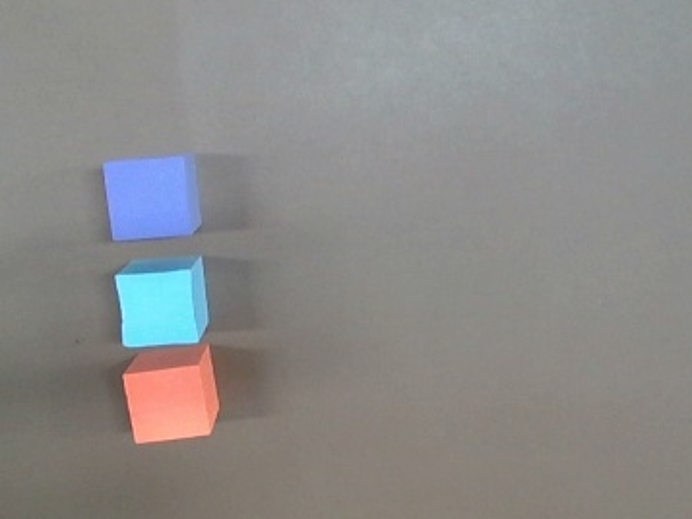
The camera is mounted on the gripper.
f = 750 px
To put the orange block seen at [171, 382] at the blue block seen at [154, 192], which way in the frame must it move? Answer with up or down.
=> Up
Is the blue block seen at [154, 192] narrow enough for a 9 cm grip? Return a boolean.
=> True
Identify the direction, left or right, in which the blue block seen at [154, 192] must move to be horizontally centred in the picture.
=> Right
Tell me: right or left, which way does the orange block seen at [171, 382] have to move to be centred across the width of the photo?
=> Right
